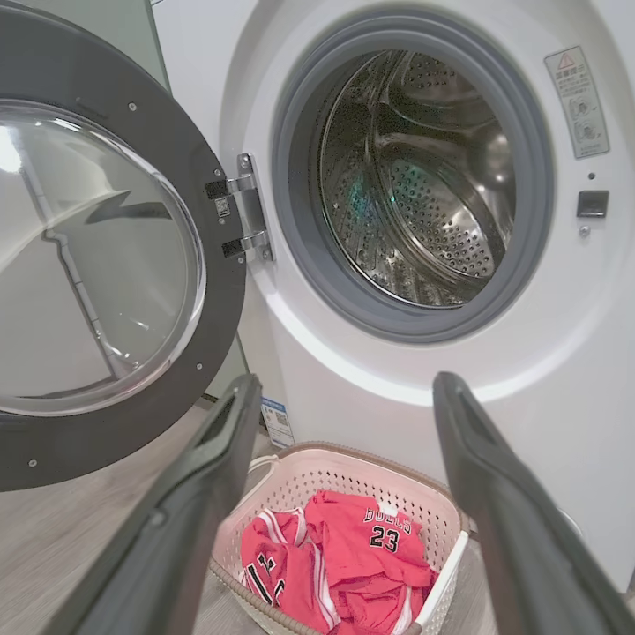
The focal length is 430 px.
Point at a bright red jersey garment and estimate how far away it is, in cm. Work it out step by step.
Position in the image: (381, 576)
Edges: (325, 572), (422, 545)
Size in the image = sqrt((422 - 325)^2 + (572 - 545)^2) = 101 px
True size ≈ 12.4 cm
Distance from the camera = focal length * true size / size in the image = 430 * 12.4 / 101 = 52.8 cm
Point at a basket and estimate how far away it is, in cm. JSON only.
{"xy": [314, 466], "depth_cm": 66.5}
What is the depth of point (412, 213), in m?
0.776
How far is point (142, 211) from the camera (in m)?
0.486
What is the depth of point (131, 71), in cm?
43.9
